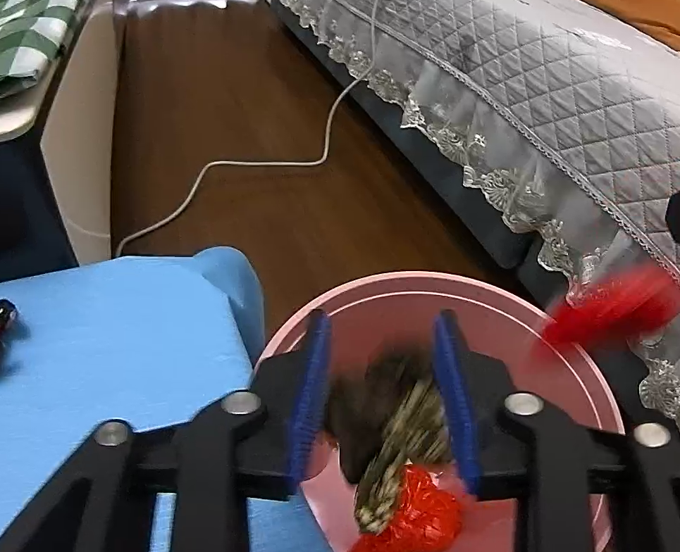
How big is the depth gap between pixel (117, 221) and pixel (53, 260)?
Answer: 45.2 cm, approximately.
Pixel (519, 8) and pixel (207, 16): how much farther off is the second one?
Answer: About 95.7 cm further away.
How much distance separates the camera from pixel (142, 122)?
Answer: I'd say 88.5 cm.
